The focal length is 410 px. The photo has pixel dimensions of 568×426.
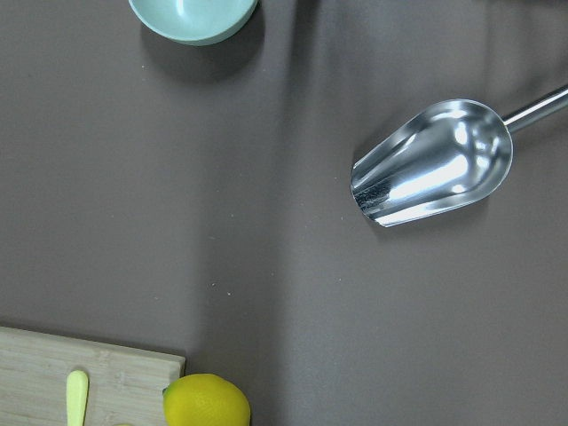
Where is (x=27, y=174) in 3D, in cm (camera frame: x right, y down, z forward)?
(-28.7, -4.2, 45.7)

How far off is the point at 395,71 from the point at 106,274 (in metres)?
0.375

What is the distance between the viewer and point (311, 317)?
42.7 cm

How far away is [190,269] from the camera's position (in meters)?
0.439

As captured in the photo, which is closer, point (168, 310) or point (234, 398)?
point (234, 398)

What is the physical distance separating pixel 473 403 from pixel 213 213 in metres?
0.328

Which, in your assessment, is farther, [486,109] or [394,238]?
[394,238]

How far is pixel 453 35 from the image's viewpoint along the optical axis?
1.357 feet

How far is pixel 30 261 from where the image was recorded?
45.6 cm

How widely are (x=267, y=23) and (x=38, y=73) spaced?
0.261 meters

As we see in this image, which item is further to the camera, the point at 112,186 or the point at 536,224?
the point at 112,186

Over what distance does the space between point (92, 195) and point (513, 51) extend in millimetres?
463

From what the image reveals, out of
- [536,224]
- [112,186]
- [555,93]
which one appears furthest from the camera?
[112,186]

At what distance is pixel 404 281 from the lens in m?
0.418

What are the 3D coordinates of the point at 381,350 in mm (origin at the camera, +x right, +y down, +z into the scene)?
(98, 142, 421)

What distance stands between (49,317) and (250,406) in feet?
0.797

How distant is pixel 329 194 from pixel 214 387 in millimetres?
221

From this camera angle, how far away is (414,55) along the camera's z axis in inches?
16.42

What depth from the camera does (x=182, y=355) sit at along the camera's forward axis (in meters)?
0.440

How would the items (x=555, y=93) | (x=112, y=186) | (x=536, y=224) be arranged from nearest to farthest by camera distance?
1. (x=555, y=93)
2. (x=536, y=224)
3. (x=112, y=186)

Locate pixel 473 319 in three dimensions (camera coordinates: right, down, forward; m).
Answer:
(0.189, 0.108, 0.412)

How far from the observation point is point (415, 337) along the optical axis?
41.7cm

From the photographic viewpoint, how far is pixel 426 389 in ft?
1.366
